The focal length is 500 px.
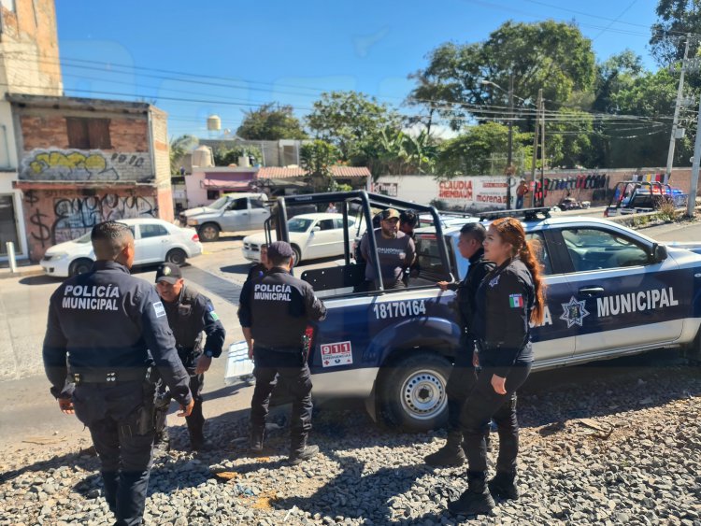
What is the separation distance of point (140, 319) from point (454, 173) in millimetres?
33917

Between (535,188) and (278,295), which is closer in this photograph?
(278,295)

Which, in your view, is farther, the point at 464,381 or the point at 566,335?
the point at 566,335

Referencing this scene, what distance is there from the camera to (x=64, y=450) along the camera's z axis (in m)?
4.10

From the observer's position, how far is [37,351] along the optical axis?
24.0ft

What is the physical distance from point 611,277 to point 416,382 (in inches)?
80.9

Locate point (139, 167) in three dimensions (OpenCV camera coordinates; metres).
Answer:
(-7.79, -3.52, 18.55)

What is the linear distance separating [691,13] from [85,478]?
63.1 meters

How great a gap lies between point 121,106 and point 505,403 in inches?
728

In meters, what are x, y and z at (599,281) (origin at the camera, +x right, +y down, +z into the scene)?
(2.23, 0.17, 4.49)

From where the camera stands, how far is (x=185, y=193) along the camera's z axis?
34.8 meters

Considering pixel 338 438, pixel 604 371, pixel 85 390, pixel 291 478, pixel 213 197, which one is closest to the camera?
pixel 85 390

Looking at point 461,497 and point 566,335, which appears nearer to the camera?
point 461,497

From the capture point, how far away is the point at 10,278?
1431 centimetres

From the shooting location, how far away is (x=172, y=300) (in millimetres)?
3834

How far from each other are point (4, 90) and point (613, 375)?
1923 centimetres

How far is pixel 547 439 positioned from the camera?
3.92 metres

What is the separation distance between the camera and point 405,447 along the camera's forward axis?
3.88 meters

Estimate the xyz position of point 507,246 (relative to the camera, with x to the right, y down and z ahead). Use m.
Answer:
(0.93, -0.10, 2.97)

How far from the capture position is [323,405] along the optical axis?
15.7 feet

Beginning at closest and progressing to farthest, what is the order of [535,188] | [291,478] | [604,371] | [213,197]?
[291,478], [604,371], [535,188], [213,197]

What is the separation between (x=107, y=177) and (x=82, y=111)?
231 centimetres

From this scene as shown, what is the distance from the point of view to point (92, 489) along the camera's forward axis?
3.29 metres
